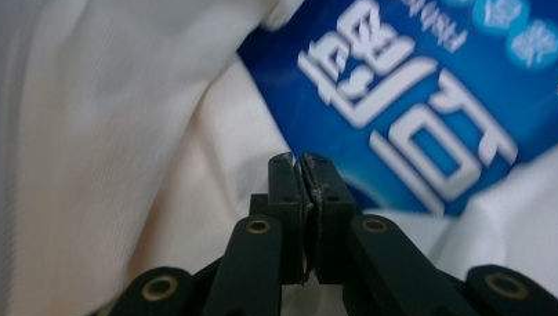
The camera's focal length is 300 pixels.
Let me know the depth of the spot at [506, 77]. (in inches) Format: JSON -> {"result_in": 4.1}
camera to the spot at [352, 124] distance pls
(in inches) Format: JSON -> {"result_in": 4.3}
What is the distance between the camera and the packet seen at [408, 109] (inches)? Format: JSON -> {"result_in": 4.2}
What's the depth to the spot at [235, 51] (inches)? Format: JSON -> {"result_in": 4.8}
depth of the spot at [415, 162]
(in inches) Format: JSON -> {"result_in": 4.2}
Can you tell if the spot at [333, 111] is more than 8.1 in away from the camera? Format: JSON -> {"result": false}
What is the distance between the camera and the spot at [486, 84] (inches)? Format: JSON -> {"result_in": 4.1}
Let me check the distance from the spot at [333, 111] to the packet seen at [408, 109]. (in inches) Format: JSON -> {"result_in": 1.0}
